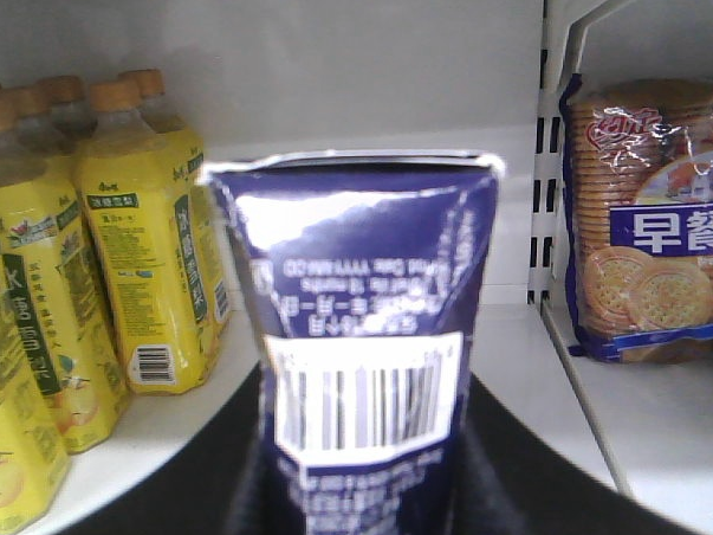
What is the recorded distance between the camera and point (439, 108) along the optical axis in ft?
1.459

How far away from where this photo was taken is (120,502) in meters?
0.067

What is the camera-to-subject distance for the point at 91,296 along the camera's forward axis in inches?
14.49

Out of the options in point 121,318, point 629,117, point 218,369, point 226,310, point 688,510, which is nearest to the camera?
point 688,510

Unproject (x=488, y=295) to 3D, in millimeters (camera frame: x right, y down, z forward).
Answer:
(114, 24, 505)

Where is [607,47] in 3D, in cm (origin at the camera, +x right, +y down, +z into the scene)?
(17.3, -15.1, 40.0)

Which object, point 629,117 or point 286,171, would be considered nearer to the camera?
point 286,171

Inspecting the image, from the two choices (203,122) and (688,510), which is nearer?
(688,510)

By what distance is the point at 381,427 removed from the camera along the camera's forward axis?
0.079 meters

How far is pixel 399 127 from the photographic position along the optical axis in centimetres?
45.3

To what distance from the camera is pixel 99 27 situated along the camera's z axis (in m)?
0.440

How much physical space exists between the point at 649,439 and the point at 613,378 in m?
0.062

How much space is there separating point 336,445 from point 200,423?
33.6cm

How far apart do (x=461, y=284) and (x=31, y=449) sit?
312 mm

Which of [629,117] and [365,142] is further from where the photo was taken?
[365,142]

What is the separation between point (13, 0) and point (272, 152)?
0.223 meters

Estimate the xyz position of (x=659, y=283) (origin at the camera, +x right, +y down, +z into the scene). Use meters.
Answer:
(0.195, 0.010, 0.380)

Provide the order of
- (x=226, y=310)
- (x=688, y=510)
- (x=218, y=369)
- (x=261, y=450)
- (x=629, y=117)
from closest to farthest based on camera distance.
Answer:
(x=261, y=450)
(x=688, y=510)
(x=629, y=117)
(x=218, y=369)
(x=226, y=310)

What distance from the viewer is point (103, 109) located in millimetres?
361

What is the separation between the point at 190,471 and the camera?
7.3cm

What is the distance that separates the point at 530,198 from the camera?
0.466m

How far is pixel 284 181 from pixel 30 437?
0.995 ft

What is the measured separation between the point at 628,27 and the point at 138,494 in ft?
1.429
